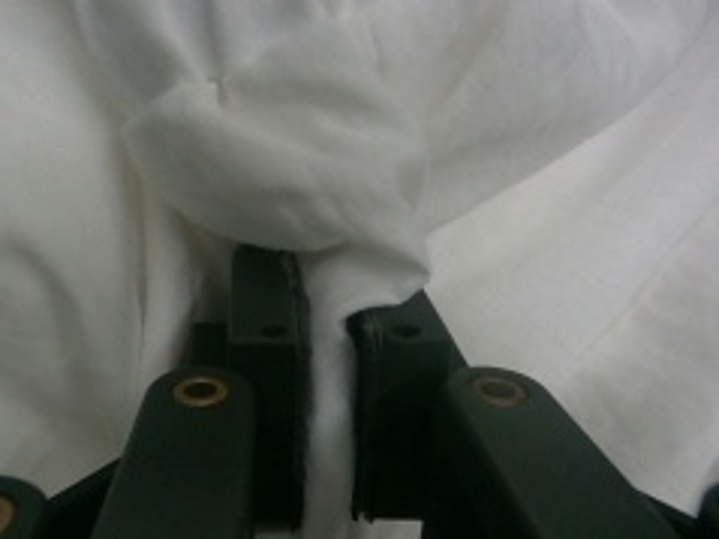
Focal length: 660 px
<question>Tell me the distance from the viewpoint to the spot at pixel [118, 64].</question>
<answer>9.8 centimeters.</answer>
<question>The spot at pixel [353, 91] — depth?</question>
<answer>9.4 centimeters.</answer>
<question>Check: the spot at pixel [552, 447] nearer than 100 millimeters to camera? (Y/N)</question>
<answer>Y.</answer>
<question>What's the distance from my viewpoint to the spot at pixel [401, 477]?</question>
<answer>8.0 centimeters.</answer>
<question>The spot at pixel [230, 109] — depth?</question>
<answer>9.3 centimeters.</answer>
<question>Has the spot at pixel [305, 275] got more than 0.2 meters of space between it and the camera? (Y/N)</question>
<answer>N.</answer>
